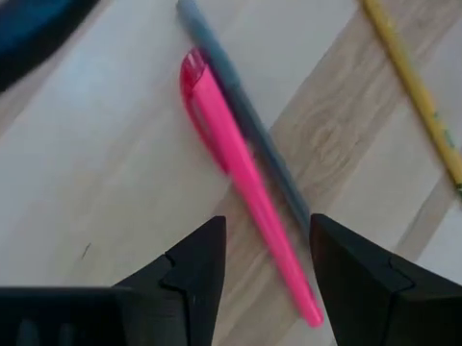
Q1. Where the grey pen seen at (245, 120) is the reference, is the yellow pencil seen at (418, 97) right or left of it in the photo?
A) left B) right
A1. B

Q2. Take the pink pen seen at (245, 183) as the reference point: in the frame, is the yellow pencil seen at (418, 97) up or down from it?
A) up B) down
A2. A

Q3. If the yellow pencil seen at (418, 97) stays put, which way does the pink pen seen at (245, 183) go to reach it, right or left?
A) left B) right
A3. B

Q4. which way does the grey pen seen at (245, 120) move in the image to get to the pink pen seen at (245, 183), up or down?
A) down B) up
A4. A

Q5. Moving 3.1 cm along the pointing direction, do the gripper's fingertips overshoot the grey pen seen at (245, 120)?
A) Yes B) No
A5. B

